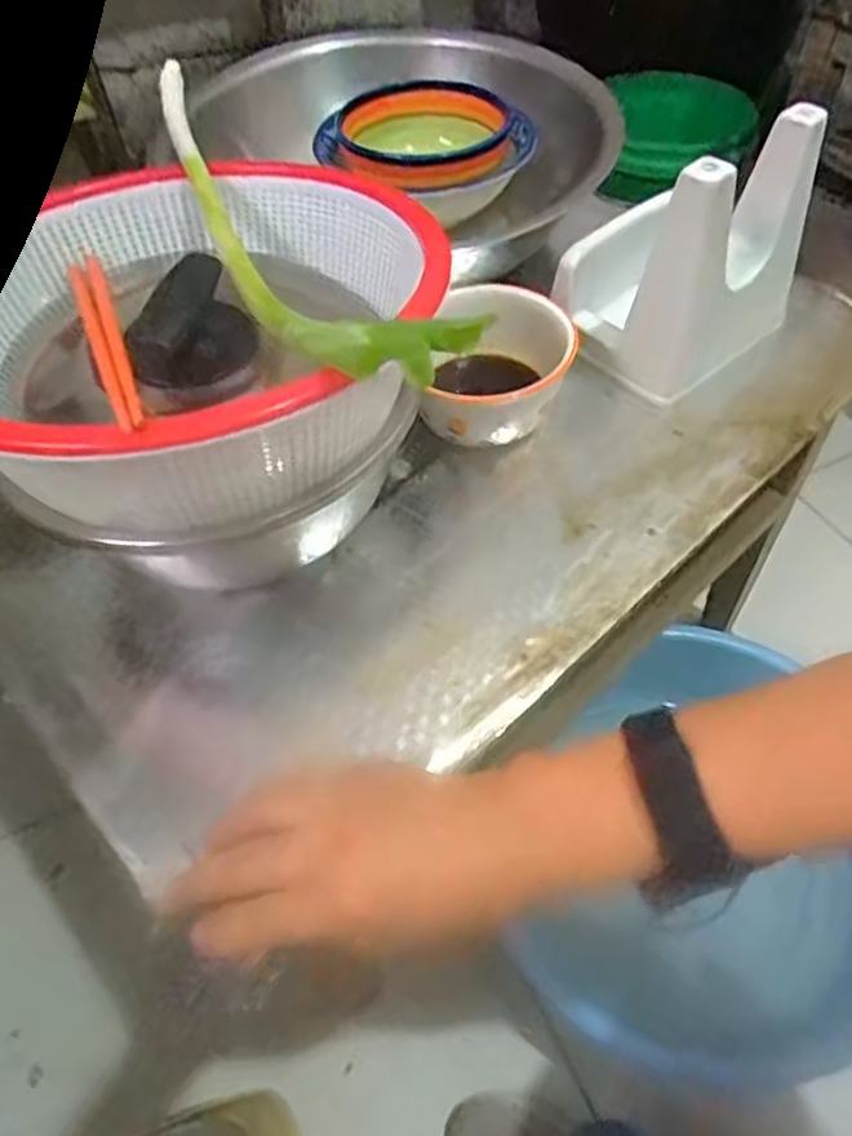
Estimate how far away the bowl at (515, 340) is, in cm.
49.8
